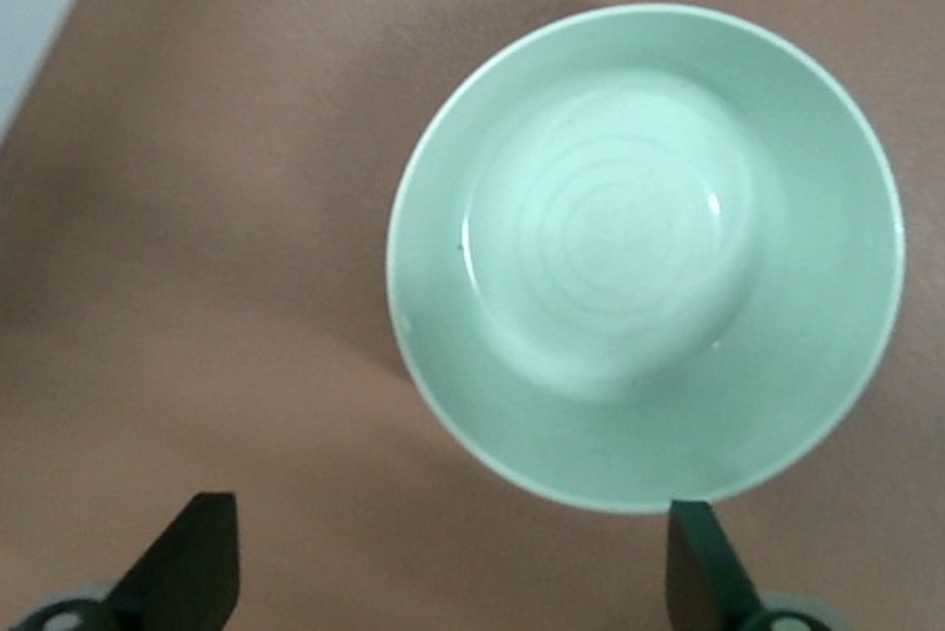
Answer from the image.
### Is the bowl at (648, 279) within 4cm of the gripper's line of approach?
(A) Yes
(B) No
B

### Is the bowl at (648, 279) beyond where the jaws end up after a 5.6cm advance along their pointing direction?
(A) Yes
(B) No
A

